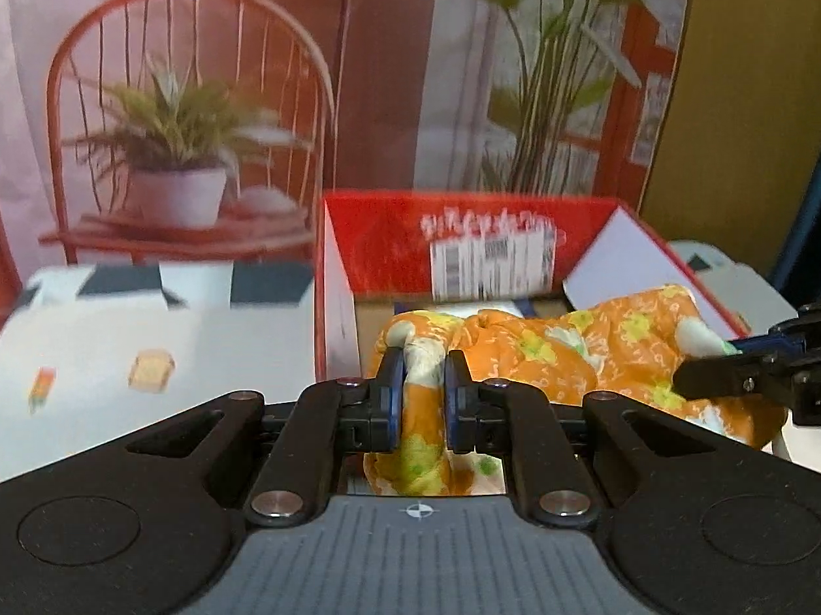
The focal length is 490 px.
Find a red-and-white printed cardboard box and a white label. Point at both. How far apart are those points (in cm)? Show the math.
Red-and-white printed cardboard box: pixel (388, 246), depth ≈ 43.6 cm
White label: pixel (489, 266), depth ≈ 46.2 cm
Offset in the image plane ≈ 9.6 cm
Depth offset = 46.2 - 43.6 = 2.6 cm
Total distance = √(offset in the image plane² + depth offset²) = √(9.6² + 2.6²) = 9.9 cm
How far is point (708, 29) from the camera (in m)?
0.57
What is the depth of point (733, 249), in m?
0.68
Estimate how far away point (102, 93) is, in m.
0.49
